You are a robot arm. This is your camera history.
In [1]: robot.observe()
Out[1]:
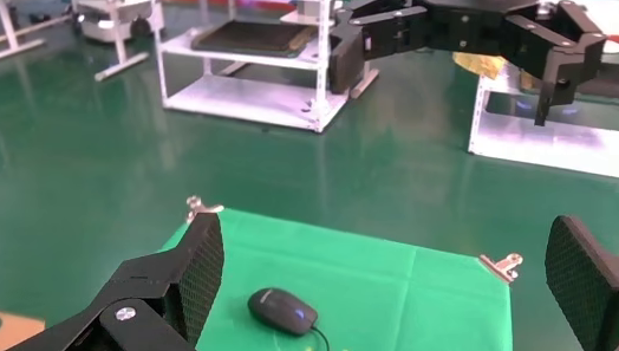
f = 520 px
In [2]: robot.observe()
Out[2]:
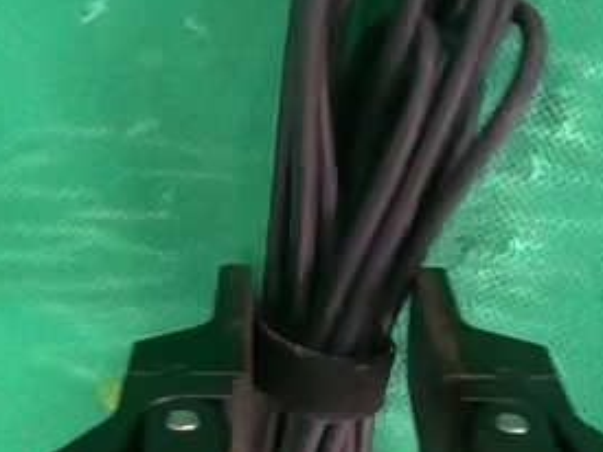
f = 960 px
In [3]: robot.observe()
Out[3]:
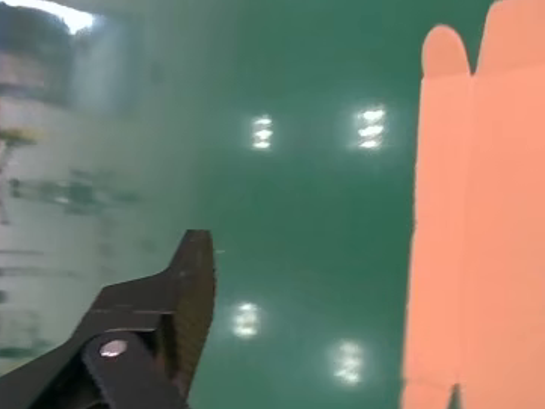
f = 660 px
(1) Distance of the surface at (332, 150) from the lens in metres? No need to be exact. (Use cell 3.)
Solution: 0.8
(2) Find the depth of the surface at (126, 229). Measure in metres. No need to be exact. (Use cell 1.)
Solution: 1.8
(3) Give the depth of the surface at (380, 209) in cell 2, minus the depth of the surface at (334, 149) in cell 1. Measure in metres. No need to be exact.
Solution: -2.1
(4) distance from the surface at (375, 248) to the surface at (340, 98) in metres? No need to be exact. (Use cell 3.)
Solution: 0.2
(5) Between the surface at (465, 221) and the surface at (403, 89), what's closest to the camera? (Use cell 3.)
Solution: surface at (465, 221)
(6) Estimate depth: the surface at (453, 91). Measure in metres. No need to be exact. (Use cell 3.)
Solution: 0.5
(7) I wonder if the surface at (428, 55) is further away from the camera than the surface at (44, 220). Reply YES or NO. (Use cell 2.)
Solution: NO.
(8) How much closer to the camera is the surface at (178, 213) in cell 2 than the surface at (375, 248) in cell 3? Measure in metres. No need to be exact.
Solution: 0.5
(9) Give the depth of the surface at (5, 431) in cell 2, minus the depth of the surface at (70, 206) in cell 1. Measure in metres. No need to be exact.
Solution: -1.7
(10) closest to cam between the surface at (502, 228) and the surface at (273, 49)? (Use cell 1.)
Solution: surface at (502, 228)
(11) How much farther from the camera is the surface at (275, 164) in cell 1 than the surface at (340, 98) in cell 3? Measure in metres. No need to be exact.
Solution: 1.4
